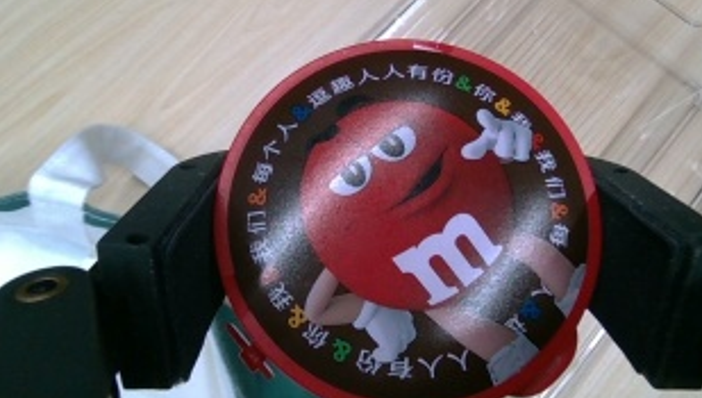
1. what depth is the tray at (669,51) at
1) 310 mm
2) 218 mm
1)
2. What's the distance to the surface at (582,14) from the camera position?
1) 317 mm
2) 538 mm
1)
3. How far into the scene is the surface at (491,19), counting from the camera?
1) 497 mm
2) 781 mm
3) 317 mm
3)
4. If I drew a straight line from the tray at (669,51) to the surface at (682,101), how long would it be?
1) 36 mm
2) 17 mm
1)
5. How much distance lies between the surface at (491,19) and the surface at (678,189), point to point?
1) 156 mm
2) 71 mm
1)
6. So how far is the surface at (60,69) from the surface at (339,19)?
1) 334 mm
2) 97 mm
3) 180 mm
3)
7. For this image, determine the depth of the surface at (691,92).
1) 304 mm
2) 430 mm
1)
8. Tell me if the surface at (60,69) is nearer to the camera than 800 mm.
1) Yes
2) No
1)
